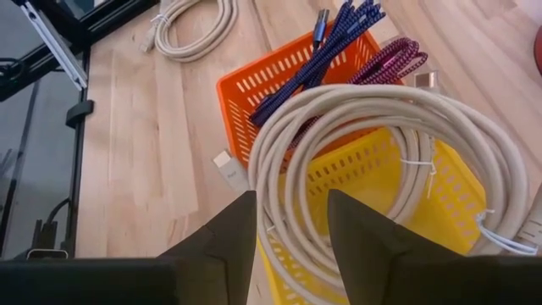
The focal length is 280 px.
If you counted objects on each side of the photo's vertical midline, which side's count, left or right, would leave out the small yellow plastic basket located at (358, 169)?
left
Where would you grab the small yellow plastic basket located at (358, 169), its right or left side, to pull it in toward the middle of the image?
left
